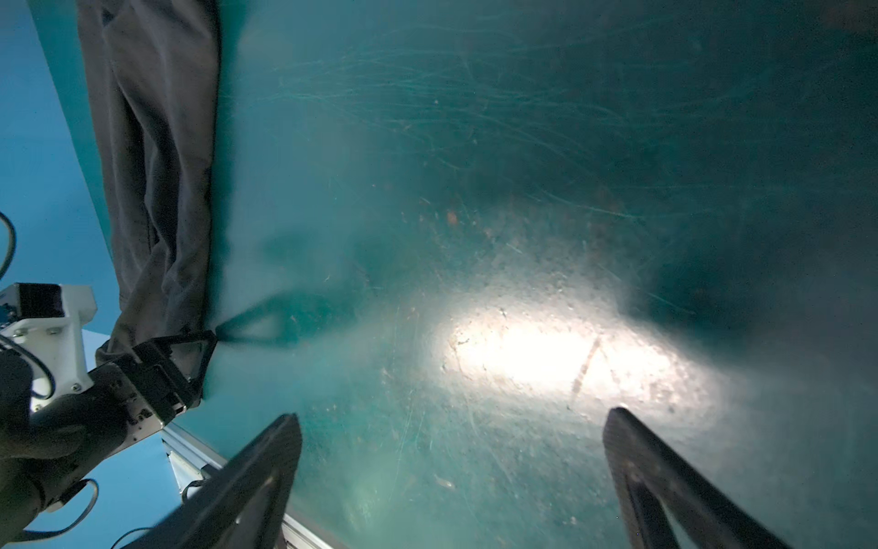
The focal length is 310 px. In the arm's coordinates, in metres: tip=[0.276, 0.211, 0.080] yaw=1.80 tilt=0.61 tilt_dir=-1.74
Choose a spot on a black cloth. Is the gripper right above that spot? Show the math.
Black cloth: pixel (151, 42)
Where the gripper would land: (510, 342)
Offset right in the picture ~ -0.307 m
Offset up in the picture ~ 0.173 m
Picture right, in the arm's axes = (cos(yaw), sin(yaw)) = (cos(1.80), sin(1.80)) = (-0.227, 0.974)
Picture up, in the arm's axes = (-sin(yaw), cos(yaw)) = (-0.974, -0.227)
Move = offset right * picture right + offset up * picture up = -0.307 * (-0.227, 0.974) + 0.173 * (-0.974, -0.227) = (-0.099, -0.338) m
Goal = tip + move = (0.276, 0.211) + (-0.099, -0.338) = (0.177, -0.127) m
Distance to move = sqrt((-0.099)**2 + (-0.338)**2) = 0.352 m
Lined up (within 0.02 m)? 0.352 >= 0.02, so no
